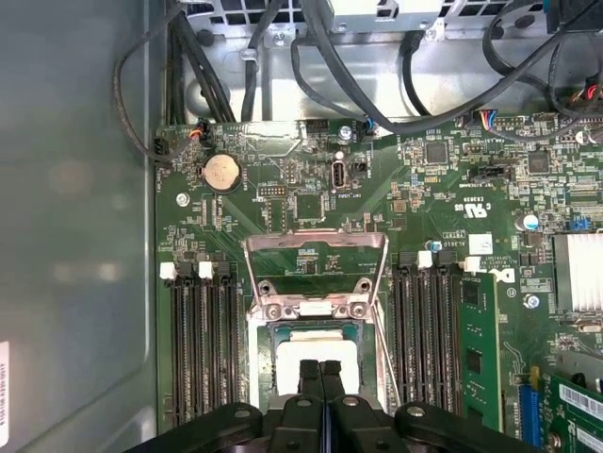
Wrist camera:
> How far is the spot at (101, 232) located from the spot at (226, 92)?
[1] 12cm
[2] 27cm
1
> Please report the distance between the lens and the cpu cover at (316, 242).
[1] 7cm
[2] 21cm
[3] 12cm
2
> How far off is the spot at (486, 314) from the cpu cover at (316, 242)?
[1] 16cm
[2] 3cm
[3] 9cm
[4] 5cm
3
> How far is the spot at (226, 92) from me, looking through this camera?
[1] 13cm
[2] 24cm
2
